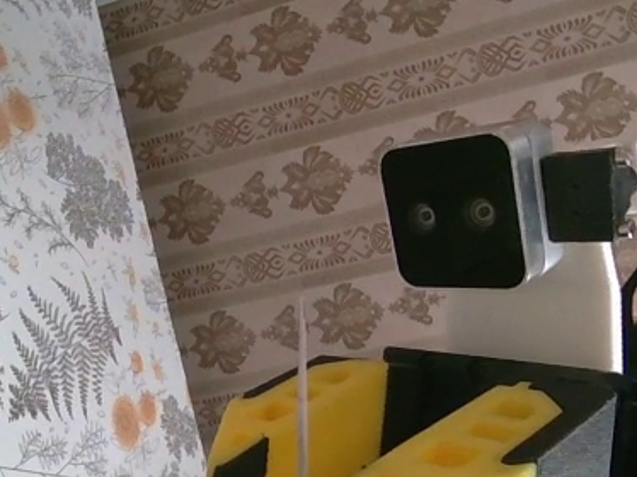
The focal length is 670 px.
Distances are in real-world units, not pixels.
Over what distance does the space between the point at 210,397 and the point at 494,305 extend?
556mm

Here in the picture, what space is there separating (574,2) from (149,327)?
48.7 centimetres

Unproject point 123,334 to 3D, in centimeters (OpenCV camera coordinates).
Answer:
(-15.8, 7.8, 52.5)

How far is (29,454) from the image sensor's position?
0.38 metres

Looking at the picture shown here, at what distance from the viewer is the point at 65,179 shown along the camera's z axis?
0.50 metres

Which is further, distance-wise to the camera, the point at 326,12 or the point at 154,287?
the point at 326,12

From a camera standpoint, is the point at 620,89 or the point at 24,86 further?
the point at 620,89

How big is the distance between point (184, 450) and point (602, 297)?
48.8 cm

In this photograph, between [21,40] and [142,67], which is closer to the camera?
[21,40]

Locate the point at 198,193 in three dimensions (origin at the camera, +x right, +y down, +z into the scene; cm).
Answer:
(-12.6, -4.6, 69.6)

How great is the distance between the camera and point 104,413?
1.536ft

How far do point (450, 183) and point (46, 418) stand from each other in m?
0.33

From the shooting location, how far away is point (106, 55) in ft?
2.06

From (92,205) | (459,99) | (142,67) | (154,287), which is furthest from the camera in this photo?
(142,67)

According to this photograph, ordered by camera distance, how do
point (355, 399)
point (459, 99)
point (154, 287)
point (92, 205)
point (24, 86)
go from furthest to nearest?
point (459, 99) > point (154, 287) > point (92, 205) > point (24, 86) > point (355, 399)

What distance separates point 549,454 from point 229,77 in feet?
2.04

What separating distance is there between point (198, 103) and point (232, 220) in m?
0.13

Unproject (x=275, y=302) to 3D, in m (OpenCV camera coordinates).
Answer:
(-0.045, 0.066, 0.682)

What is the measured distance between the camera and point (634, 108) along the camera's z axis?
24.86 inches

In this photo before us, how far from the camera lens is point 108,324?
507 mm

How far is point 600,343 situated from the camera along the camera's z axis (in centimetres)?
17.4

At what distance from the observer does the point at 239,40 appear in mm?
688

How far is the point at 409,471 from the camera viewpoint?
114mm
